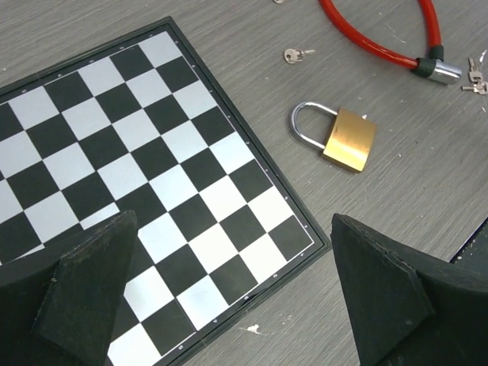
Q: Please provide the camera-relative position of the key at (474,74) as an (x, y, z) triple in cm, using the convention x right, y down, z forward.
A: [33.3, -14.4, 47.7]
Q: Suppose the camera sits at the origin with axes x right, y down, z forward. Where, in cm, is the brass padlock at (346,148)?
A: [12.4, -3.2, 39.1]
